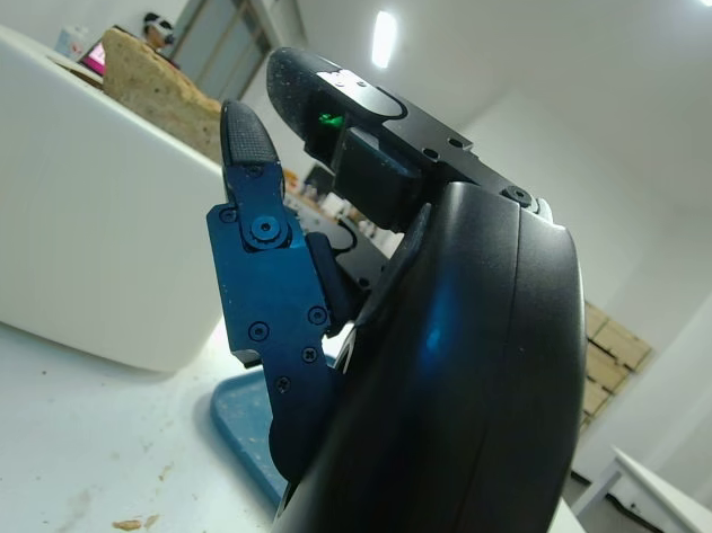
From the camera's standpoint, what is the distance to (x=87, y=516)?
15.7cm

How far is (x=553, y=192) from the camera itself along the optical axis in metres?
3.412

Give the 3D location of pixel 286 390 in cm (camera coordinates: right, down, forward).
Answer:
(-1.6, 2.8, 7.7)

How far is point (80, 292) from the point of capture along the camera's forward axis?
216 millimetres

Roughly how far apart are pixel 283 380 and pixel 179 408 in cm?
22.3

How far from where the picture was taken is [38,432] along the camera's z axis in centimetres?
17.5

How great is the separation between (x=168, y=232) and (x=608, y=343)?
393.6 centimetres

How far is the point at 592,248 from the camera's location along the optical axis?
3381 millimetres

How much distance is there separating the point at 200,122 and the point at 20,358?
0.629 feet

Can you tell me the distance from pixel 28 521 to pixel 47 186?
0.170 meters

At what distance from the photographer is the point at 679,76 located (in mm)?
2239

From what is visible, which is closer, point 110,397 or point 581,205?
point 110,397

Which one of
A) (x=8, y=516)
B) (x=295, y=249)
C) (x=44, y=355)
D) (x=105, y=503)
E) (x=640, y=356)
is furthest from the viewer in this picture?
(x=640, y=356)

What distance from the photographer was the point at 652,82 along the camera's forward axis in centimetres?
240.8

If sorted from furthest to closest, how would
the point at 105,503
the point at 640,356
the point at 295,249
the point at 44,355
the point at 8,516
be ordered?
the point at 640,356 > the point at 44,355 > the point at 105,503 > the point at 8,516 > the point at 295,249

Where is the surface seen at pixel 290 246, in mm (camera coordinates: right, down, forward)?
(-16, -5, 83)

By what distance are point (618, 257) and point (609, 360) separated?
98.3 cm

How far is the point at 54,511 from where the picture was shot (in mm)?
150

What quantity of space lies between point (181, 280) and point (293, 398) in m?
0.197

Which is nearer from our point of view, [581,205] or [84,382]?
[84,382]

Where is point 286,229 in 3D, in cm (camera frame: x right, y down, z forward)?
(-1.7, -0.9, 8.4)

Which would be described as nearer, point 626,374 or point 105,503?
point 105,503

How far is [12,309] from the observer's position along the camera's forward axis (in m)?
0.205
